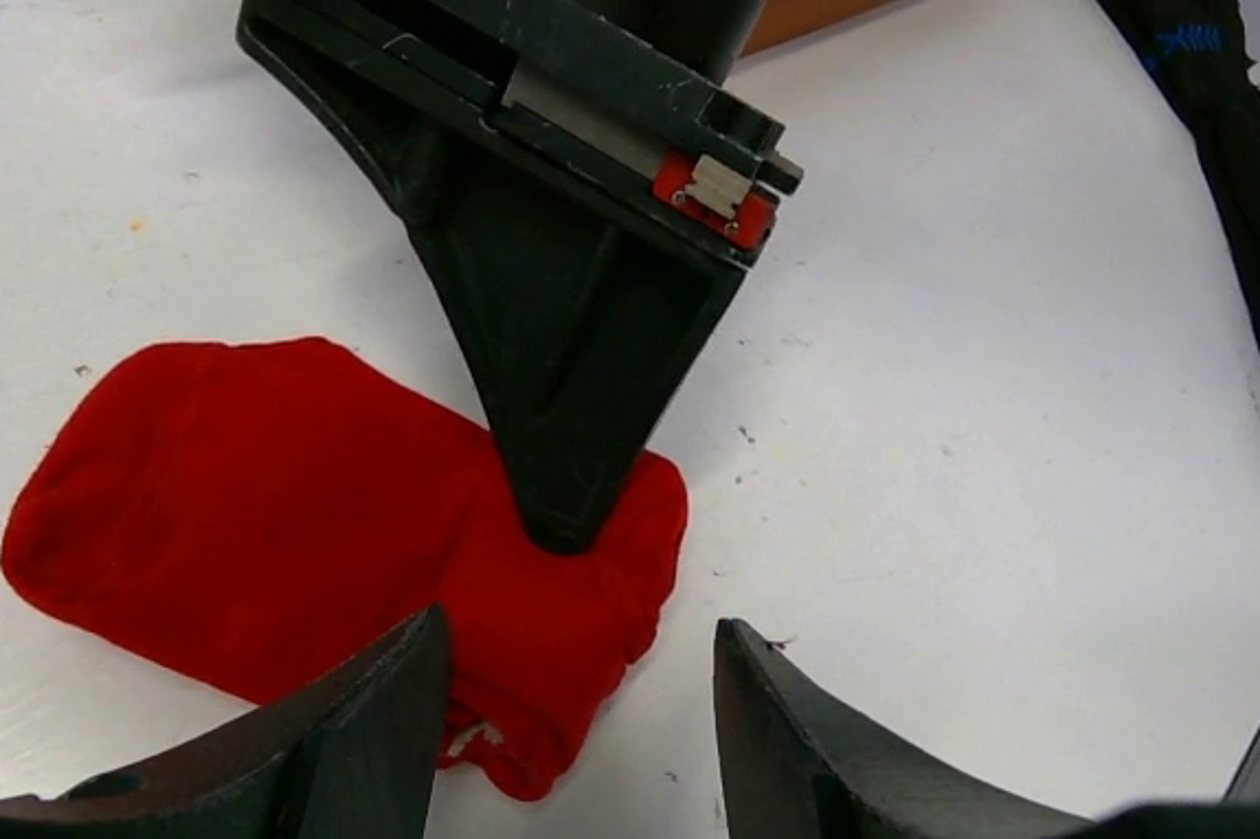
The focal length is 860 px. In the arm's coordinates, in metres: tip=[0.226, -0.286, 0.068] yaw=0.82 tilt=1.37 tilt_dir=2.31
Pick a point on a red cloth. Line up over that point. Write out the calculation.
Red cloth: pixel (238, 515)
Going straight down, the gripper lands at: (524, 691)
Offset right in the picture ≈ -0.063 m
Offset up in the picture ≈ 0.033 m
Picture right, in the arm's axes = (cos(yaw), sin(yaw)) = (cos(0.82), sin(0.82)) = (0.682, 0.731)
Picture up, in the arm's axes = (-sin(yaw), cos(yaw)) = (-0.731, 0.682)
Move = offset right * picture right + offset up * picture up = -0.063 * (0.682, 0.731) + 0.033 * (-0.731, 0.682) = (-0.067, -0.024) m
Goal = tip + move = (0.226, -0.286) + (-0.067, -0.024) = (0.159, -0.310) m
Length of the move = sqrt((-0.067)^2 + (-0.024)^2) = 0.071 m
Lined up already (within 0.02 m)? 0.071 >= 0.02, so no
